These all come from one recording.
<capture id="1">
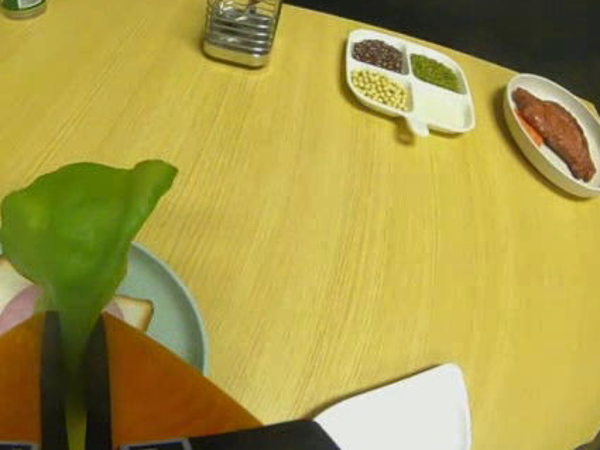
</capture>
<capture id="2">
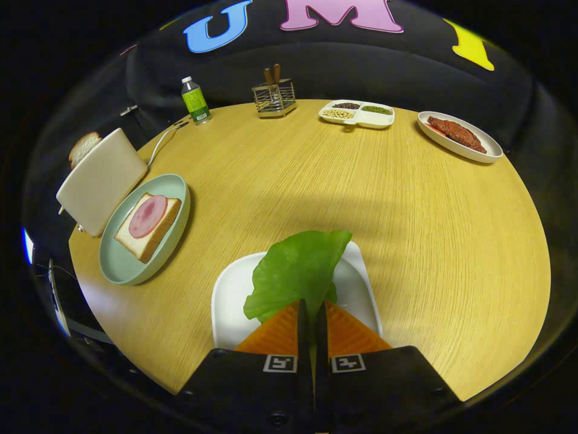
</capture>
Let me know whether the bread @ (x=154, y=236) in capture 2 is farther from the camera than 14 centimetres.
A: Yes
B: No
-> A
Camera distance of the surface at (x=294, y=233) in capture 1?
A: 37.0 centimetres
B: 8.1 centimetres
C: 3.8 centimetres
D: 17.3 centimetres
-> A
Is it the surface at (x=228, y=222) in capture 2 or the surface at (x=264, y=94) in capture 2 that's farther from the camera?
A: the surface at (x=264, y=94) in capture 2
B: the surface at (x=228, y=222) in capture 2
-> A
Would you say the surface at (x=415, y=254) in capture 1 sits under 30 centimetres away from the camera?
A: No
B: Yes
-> A
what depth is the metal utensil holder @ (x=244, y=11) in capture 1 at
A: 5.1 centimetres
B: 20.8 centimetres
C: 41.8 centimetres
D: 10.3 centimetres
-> C
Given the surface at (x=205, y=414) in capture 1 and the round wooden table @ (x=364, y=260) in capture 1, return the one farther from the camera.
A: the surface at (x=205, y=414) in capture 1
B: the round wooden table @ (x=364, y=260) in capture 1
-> B
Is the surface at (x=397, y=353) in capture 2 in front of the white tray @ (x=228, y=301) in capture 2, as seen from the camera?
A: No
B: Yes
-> B
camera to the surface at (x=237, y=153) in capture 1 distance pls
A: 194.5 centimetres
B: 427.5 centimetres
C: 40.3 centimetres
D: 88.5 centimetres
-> C
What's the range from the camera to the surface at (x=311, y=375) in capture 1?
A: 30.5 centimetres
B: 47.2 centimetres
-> A
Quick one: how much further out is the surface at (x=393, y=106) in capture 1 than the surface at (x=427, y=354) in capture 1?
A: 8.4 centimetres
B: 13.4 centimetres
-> B
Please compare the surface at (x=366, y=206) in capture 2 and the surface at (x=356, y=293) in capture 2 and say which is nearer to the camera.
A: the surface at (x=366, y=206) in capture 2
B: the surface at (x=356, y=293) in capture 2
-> B
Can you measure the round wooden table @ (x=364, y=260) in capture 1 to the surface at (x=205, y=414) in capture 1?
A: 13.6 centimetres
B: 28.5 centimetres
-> B
